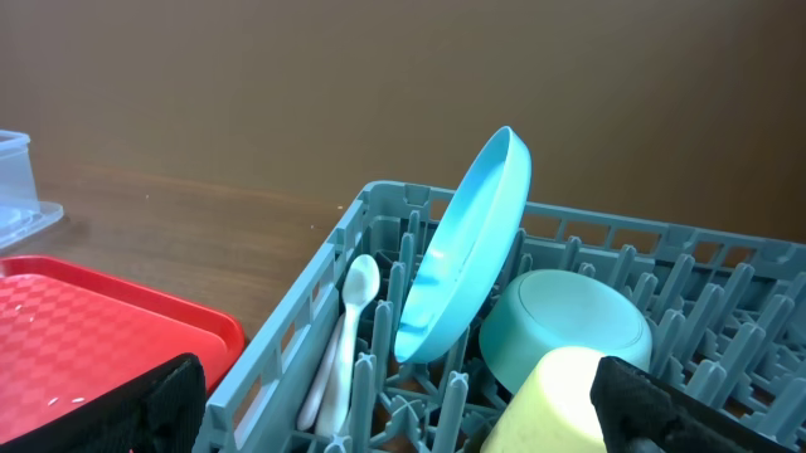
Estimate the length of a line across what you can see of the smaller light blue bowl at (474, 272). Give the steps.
Actual size ≈ 14.8 cm
Edges: (415, 361), (521, 140)
Size in pixels = √((521 − 415)² + (361 − 140)²) = 245 px
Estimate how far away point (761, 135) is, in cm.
51.5
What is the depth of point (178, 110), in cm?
63.5
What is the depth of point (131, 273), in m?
0.430
